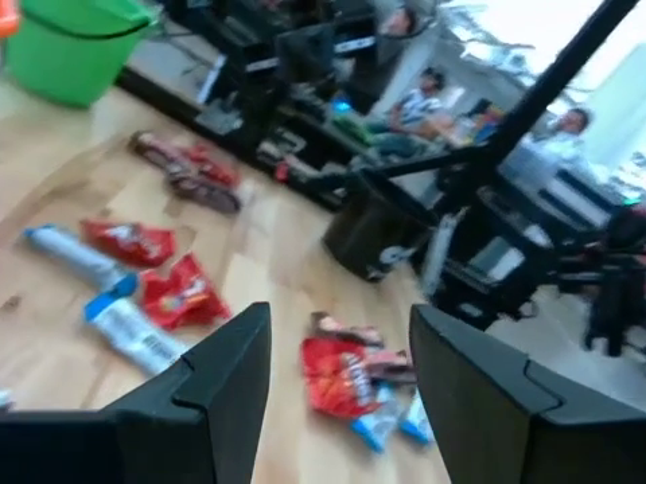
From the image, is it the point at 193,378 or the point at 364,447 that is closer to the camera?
the point at 193,378

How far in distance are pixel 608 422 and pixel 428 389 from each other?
4.8 centimetres

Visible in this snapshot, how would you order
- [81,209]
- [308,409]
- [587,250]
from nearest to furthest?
[308,409]
[81,209]
[587,250]

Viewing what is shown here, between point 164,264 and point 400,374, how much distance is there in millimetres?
255

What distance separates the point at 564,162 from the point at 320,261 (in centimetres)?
234.6

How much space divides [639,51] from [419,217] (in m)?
4.179

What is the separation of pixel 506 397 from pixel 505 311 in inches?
35.19

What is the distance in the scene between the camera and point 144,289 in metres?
0.328

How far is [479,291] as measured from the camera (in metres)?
0.863

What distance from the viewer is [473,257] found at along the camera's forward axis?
3.035 ft

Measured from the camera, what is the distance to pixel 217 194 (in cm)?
52.3

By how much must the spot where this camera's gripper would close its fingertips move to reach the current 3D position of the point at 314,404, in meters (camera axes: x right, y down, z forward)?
(-0.012, 0.111, 0.240)

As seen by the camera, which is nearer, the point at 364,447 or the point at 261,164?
the point at 364,447

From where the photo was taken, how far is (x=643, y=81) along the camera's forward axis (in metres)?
3.696

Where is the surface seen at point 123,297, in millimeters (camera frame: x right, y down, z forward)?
(-149, 42, 317)

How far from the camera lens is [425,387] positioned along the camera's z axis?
0.318 feet

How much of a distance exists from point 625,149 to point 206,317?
4398 mm

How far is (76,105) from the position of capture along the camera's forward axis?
523mm

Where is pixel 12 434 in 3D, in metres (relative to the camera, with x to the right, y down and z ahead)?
(-0.025, 0.016, 0.034)

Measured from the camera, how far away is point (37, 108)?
0.470 meters

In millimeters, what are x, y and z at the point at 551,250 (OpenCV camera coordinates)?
(429, 17, 840)

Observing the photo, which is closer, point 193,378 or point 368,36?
point 193,378

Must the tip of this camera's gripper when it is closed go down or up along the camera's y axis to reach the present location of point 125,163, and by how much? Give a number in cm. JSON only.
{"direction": "up", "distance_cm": 11.0}

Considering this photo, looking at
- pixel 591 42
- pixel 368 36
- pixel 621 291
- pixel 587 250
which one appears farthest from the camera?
pixel 587 250

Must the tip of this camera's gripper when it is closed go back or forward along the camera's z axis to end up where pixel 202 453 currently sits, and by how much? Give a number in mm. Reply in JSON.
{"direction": "back", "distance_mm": 56}

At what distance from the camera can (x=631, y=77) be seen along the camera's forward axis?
3.726 meters

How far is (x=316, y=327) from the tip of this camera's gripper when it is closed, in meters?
0.327
